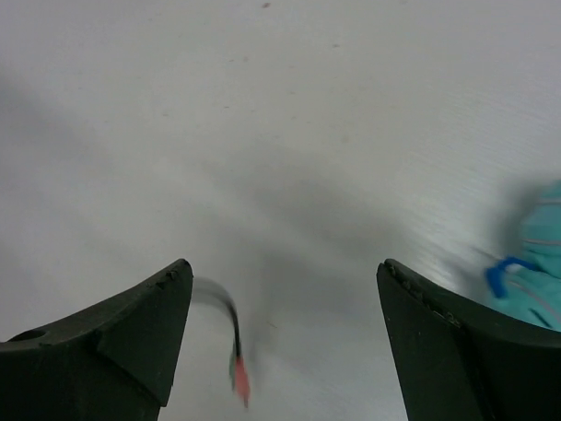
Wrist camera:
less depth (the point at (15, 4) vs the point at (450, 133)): the point at (450, 133)
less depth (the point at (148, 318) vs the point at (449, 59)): the point at (148, 318)
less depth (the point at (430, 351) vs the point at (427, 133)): the point at (430, 351)
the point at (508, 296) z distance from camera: 0.182 m
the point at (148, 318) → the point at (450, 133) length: 0.230 m
